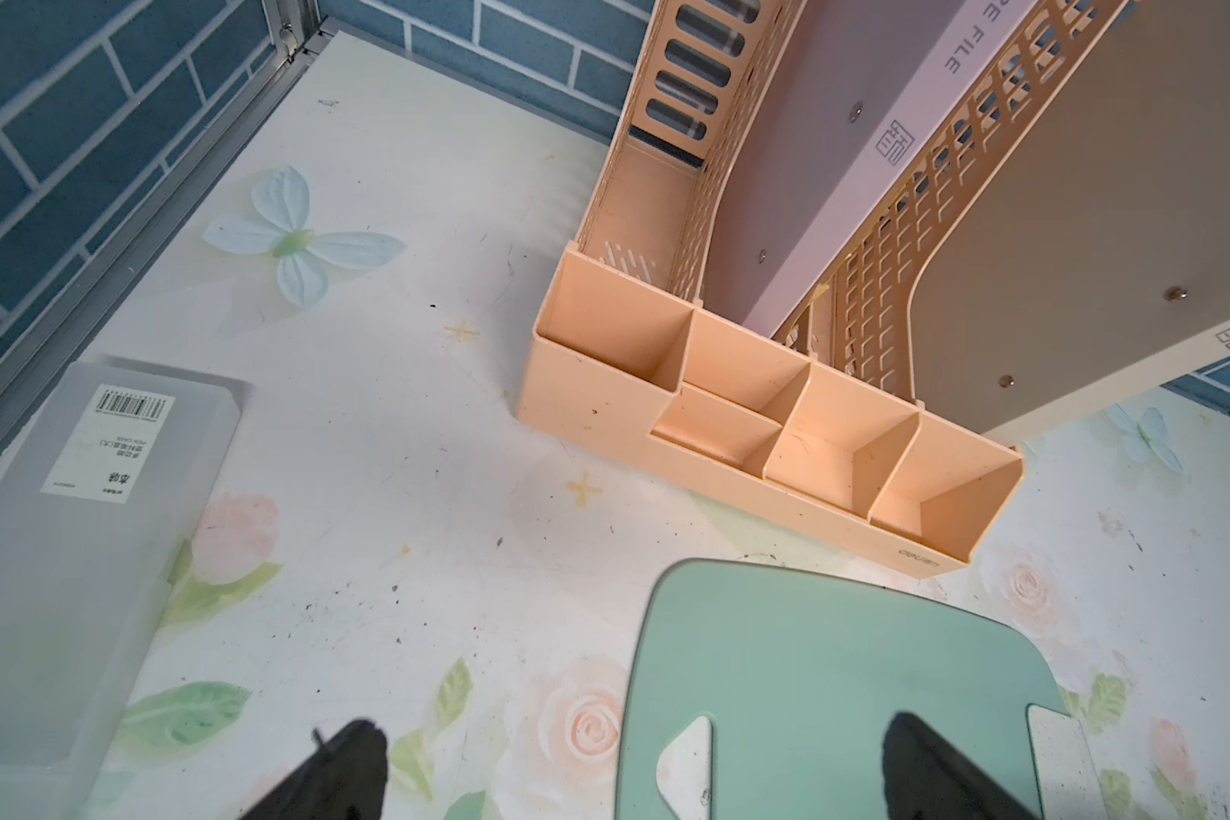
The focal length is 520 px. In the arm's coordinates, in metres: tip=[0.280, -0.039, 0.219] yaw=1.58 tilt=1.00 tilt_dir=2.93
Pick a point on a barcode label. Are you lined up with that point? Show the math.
Barcode label: pixel (123, 404)
Where the gripper would land if lowered straight down: (499, 726)
Error right in the image: about -0.206 m
Error up in the image: about 0.135 m
Image right, in the arm's axes = (cos(yaw), sin(yaw)) = (cos(1.58), sin(1.58)) = (-0.009, 1.000)
Image up, in the arm's axes = (-sin(yaw), cos(yaw)) = (-1.000, -0.009)
Move = error right * image right + error up * image up = -0.206 * (-0.009, 1.000) + 0.135 * (-1.000, -0.009) = (-0.133, -0.207) m
Goal = tip + move = (0.280, -0.039) + (-0.133, -0.207) = (0.147, -0.246) m
Distance to move = sqrt((-0.133)^2 + (-0.207)^2) = 0.246 m
Lined up (within 0.02 m)? 0.246 >= 0.02, so no
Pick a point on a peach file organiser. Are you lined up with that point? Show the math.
Peach file organiser: pixel (768, 423)
Where the gripper would land if lowered straight down: (499, 726)
Error right in the image: about 0.138 m
Error up in the image: about 0.156 m
Image right, in the arm's axes = (cos(yaw), sin(yaw)) = (cos(1.58), sin(1.58)) = (-0.009, 1.000)
Image up, in the arm's axes = (-sin(yaw), cos(yaw)) = (-1.000, -0.009)
Move = error right * image right + error up * image up = 0.138 * (-0.009, 1.000) + 0.156 * (-1.000, -0.009) = (-0.157, 0.137) m
Goal = tip + move = (0.280, -0.039) + (-0.157, 0.137) = (0.123, 0.098) m
Distance to move = sqrt((-0.157)^2 + 0.137^2) = 0.208 m
Lined up (within 0.02 m)? 0.208 >= 0.02, so no
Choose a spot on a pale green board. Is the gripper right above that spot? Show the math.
Pale green board: pixel (789, 653)
Where the gripper would land if lowered straight down: (499, 726)
Error right in the image: about 0.180 m
Error up in the image: about 0.038 m
Image right, in the arm's axes = (cos(yaw), sin(yaw)) = (cos(1.58), sin(1.58)) = (-0.009, 1.000)
Image up, in the arm's axes = (-sin(yaw), cos(yaw)) = (-1.000, -0.009)
Move = error right * image right + error up * image up = 0.180 * (-0.009, 1.000) + 0.038 * (-1.000, -0.009) = (-0.040, 0.180) m
Goal = tip + move = (0.280, -0.039) + (-0.040, 0.180) = (0.240, 0.141) m
Distance to move = sqrt((-0.040)^2 + 0.180^2) = 0.184 m
Lined up (within 0.02 m)? 0.184 >= 0.02, so no
